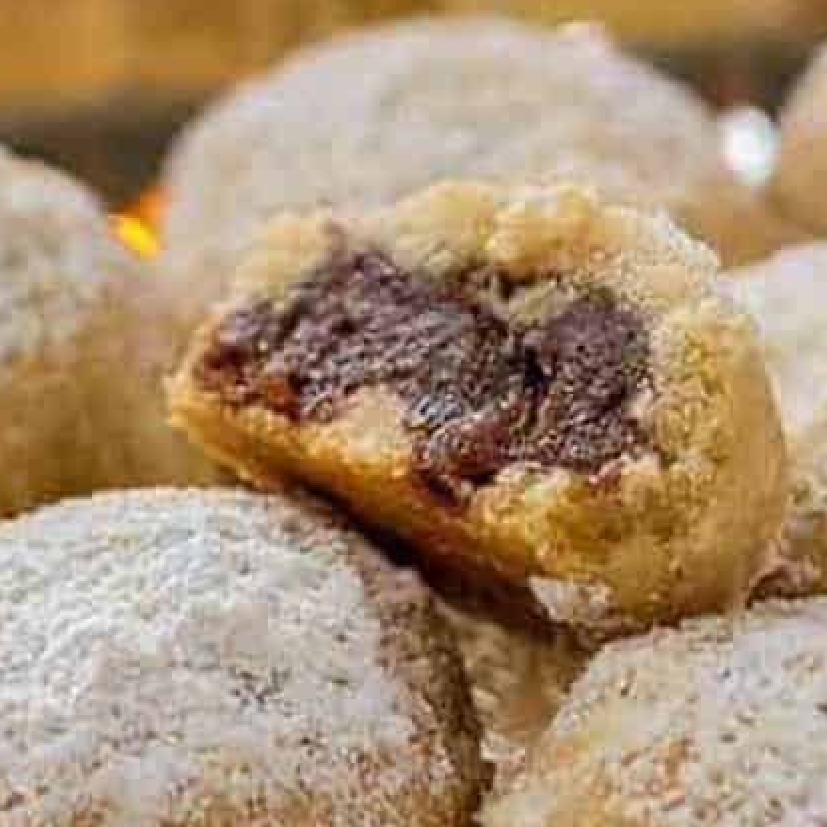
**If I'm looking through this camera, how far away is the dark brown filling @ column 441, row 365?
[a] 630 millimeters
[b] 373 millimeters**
[b]

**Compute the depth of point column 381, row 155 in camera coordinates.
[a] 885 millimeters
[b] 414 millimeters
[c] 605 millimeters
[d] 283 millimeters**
[b]

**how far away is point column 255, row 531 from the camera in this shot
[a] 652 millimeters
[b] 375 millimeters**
[b]

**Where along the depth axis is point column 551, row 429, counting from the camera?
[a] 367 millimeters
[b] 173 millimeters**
[a]

